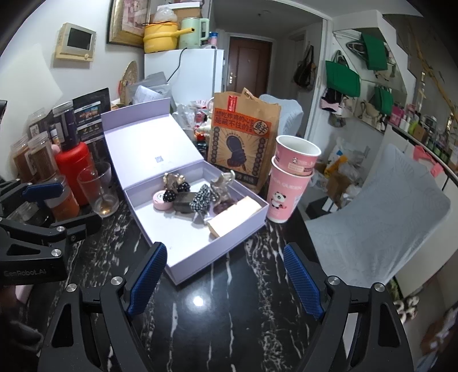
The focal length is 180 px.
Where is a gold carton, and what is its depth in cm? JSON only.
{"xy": [234, 217], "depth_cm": 32.1}
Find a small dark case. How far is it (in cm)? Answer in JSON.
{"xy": [183, 202], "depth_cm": 36.3}
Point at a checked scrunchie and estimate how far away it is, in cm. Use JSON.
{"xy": [201, 197], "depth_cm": 35.3}
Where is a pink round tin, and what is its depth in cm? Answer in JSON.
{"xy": [160, 200], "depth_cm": 37.4}
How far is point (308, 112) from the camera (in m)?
1.828
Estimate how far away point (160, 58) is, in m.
0.795
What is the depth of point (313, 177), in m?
1.853
